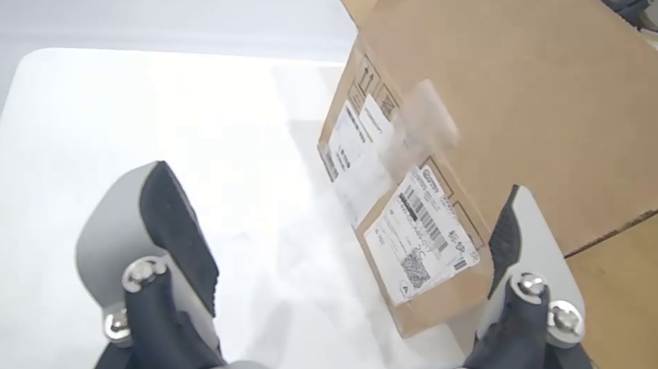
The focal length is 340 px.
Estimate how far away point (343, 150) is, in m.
0.356
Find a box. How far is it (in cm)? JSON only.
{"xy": [487, 75], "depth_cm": 19.7}
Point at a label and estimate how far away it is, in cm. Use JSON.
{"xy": [419, 244], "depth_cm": 26.6}
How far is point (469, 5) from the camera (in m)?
0.207
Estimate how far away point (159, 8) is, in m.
1.528
